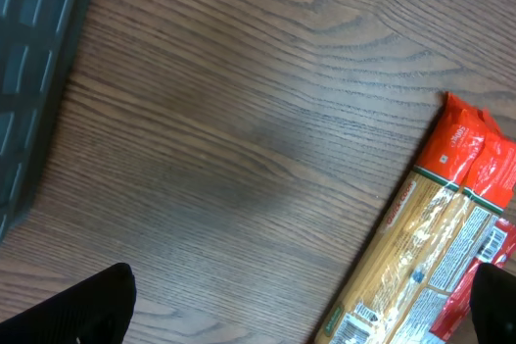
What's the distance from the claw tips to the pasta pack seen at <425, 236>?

roughly 18.9 cm

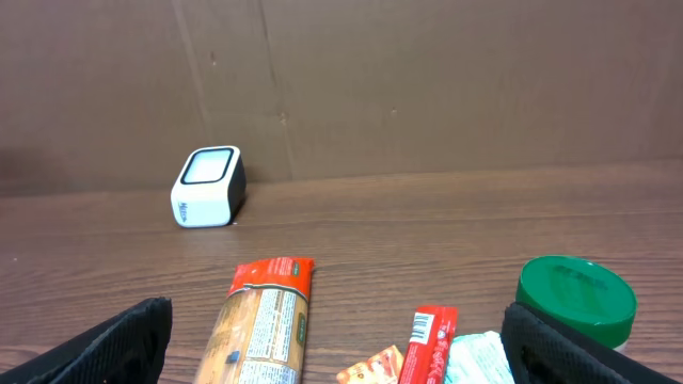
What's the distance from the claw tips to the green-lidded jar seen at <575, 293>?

roughly 20.3 cm

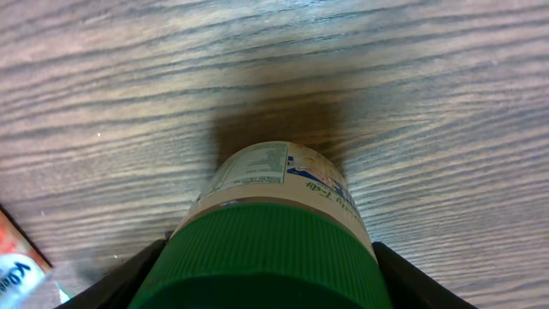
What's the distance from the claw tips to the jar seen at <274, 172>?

roughly 2.8 cm

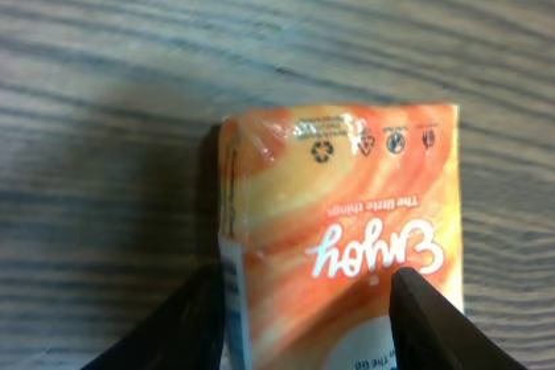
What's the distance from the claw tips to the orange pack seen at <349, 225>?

roughly 1.9 cm

